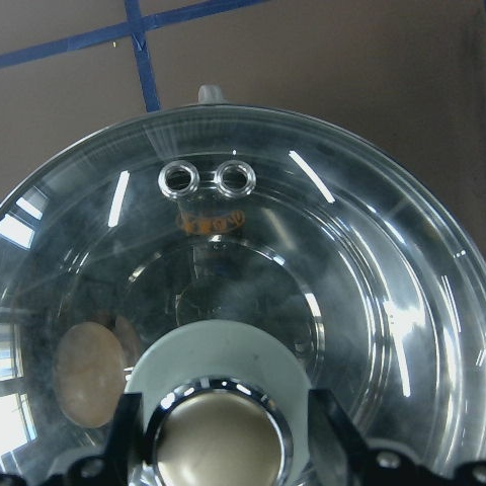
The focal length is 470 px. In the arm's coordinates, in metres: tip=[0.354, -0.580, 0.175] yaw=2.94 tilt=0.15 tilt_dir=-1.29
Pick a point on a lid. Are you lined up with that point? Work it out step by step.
Lid: pixel (372, 245)
Going straight down, the gripper lands at: (226, 415)
Gap right in the image ≈ 0.065 m
Gap up in the image ≈ 0.058 m
Image right, in the arm's axes = (cos(yaw), sin(yaw)) = (cos(2.94), sin(2.94)) = (-0.980, 0.200)
Image up, in the arm's axes = (-sin(yaw), cos(yaw)) = (-0.200, -0.980)
Move = gap right * image right + gap up * image up = 0.065 * (-0.980, 0.200) + 0.058 * (-0.200, -0.980) = (-0.075, -0.044) m
Target = tip + move = (0.354, -0.580) + (-0.075, -0.044) = (0.279, -0.624) m
Length of the move = sqrt((-0.075)^2 + (-0.044)^2) = 0.087 m
Lined up (within 0.02 m)? 0.087 >= 0.02, so no
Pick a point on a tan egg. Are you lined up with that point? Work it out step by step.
Tan egg: pixel (90, 356)
Going straight down, the gripper lands at: (226, 415)
Gap right in the image ≈ -0.064 m
Gap up in the image ≈ 0.008 m
Image right, in the arm's axes = (cos(yaw), sin(yaw)) = (cos(2.94), sin(2.94)) = (-0.980, 0.200)
Image up, in the arm's axes = (-sin(yaw), cos(yaw)) = (-0.200, -0.980)
Move = gap right * image right + gap up * image up = -0.064 * (-0.980, 0.200) + 0.008 * (-0.200, -0.980) = (0.061, -0.021) m
Target = tip + move = (0.354, -0.580) + (0.061, -0.021) = (0.415, -0.601) m
Length of the move = sqrt(0.061^2 + (-0.021)^2) = 0.065 m
Lined up (within 0.02 m)? 0.065 >= 0.02, so no
